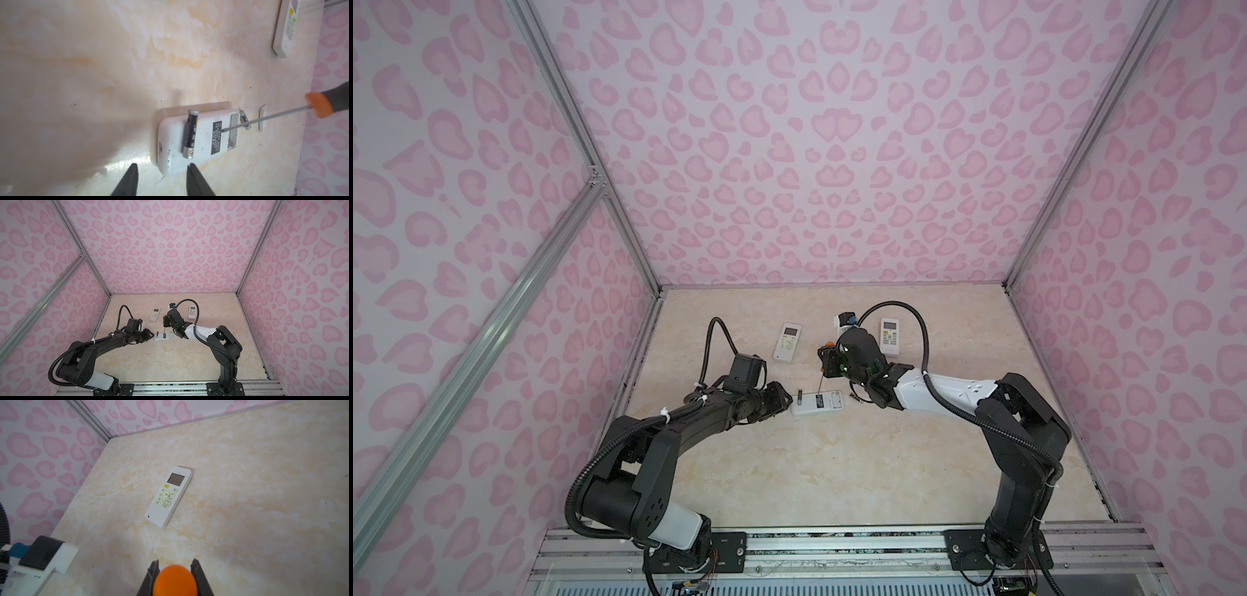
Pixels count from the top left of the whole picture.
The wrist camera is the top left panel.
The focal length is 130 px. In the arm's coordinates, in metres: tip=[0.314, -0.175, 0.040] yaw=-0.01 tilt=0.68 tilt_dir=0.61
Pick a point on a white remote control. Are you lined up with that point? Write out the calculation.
White remote control: at (205, 141)
Going straight down, the gripper lands at: (141, 152)
Offset right in the picture ≈ 0.069 m
Offset up in the picture ≈ 0.000 m
Picture right, in the arm's axes = (cos(yaw), sin(yaw)) = (cos(-0.01), sin(-0.01)) = (1.000, -0.010)
Picture up, in the arm's axes = (-sin(yaw), cos(yaw)) = (0.010, 1.000)
Move = offset right × picture right + offset up × picture up = 0.069 × (1.000, -0.010) + 0.000 × (0.010, 1.000) = (0.069, -0.001) m
Target = tip + move = (0.314, -0.175) + (0.069, -0.001) = (0.383, -0.176) m
Distance to move = √(0.069² + (-0.001)²) = 0.069 m
Lined up (within 0.02 m)? 0.069 ≥ 0.02, so no
